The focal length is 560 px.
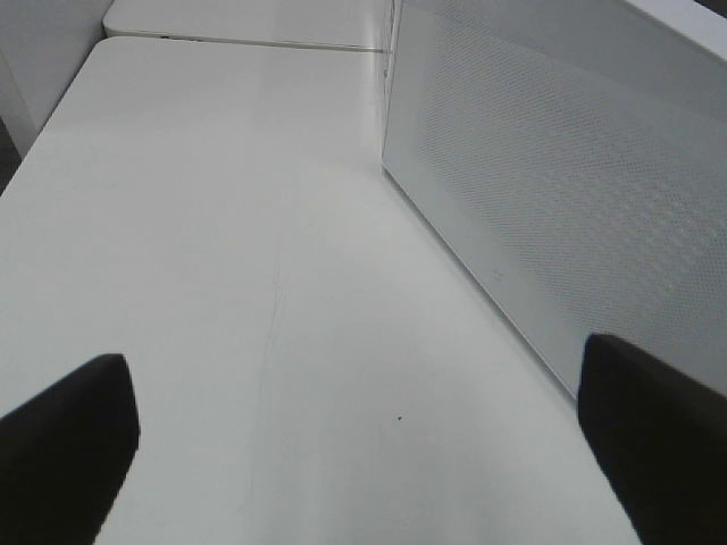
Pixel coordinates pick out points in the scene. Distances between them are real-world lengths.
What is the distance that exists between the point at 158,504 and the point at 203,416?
60 millimetres

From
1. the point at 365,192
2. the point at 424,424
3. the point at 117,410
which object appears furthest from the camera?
the point at 365,192

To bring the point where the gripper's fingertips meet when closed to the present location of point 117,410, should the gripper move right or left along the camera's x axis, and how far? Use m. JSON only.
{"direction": "left", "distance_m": 0.048}

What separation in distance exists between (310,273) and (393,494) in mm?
193

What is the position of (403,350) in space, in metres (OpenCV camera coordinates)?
(0.032, 0.078, 0.425)

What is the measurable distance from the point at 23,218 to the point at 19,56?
22.1cm

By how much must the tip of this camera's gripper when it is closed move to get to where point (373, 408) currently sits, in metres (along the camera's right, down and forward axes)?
(0.008, 0.080, 0.270)

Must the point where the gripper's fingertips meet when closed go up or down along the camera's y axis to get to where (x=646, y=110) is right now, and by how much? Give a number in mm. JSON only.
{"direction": "up", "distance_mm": 99}

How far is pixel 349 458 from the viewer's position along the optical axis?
366 millimetres

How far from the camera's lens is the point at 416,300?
18.06 inches

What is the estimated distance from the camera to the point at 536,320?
41.3 centimetres

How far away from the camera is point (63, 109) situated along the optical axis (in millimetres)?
644

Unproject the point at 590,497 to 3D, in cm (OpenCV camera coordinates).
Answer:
(14.3, 15.6, 35.3)

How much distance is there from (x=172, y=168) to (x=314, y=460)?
13.43 inches

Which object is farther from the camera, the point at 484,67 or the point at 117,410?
the point at 484,67

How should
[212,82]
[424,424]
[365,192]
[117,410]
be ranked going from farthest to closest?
1. [212,82]
2. [365,192]
3. [424,424]
4. [117,410]

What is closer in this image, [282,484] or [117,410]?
[117,410]

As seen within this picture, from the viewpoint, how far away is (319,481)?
1.166ft

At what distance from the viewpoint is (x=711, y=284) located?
0.897ft

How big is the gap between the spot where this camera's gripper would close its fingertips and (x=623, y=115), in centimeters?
24.0

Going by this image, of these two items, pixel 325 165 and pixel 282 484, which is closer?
pixel 282 484

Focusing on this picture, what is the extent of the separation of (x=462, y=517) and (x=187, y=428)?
186mm

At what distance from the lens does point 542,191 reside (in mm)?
367

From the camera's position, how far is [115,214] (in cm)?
52.3

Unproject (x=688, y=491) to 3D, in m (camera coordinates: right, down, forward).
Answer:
(0.051, 0.038, 0.088)

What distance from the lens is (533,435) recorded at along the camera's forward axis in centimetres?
38.1

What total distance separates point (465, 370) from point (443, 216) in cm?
14.3
